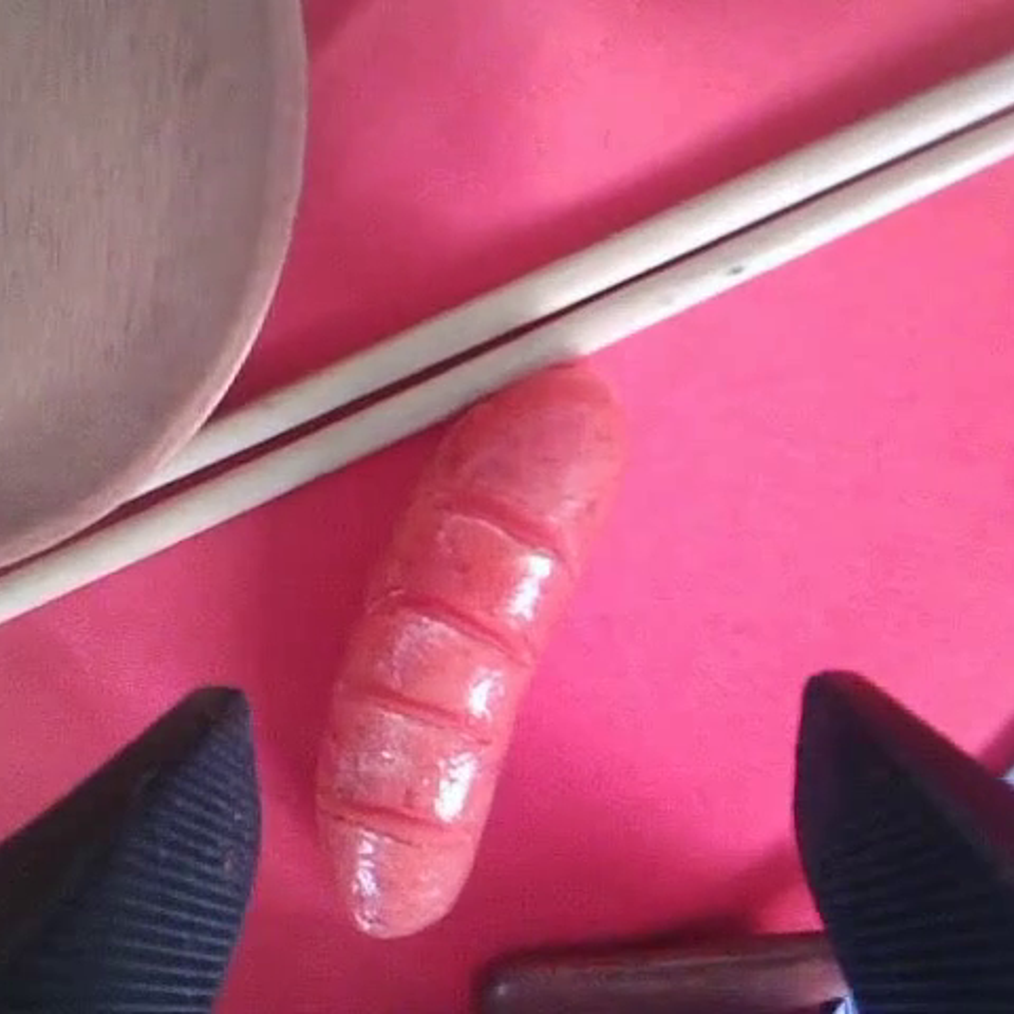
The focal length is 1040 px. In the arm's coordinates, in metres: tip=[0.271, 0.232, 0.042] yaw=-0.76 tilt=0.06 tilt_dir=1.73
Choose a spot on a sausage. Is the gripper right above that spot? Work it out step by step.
Sausage: pixel (453, 634)
Going straight down, the gripper lands at: (530, 628)
Offset right in the image ≈ -0.011 m
Offset up in the image ≈ 0.000 m
Image right, in the arm's axes = (cos(yaw), sin(yaw)) = (cos(-0.76), sin(-0.76)) = (0.725, -0.689)
Image up, in the arm's axes = (-sin(yaw), cos(yaw)) = (0.689, 0.725)
Move = offset right × image right + offset up × image up = -0.011 × (0.725, -0.689) + 0.000 × (0.689, 0.725) = (-0.008, 0.008) m
New position = tip + move = (0.271, 0.232) + (-0.008, 0.008) = (0.263, 0.240) m
Distance to move = √((-0.008)² + 0.008²) = 0.011 m
Lined up (within 0.02 m)? 0.011 < 0.02, so yes
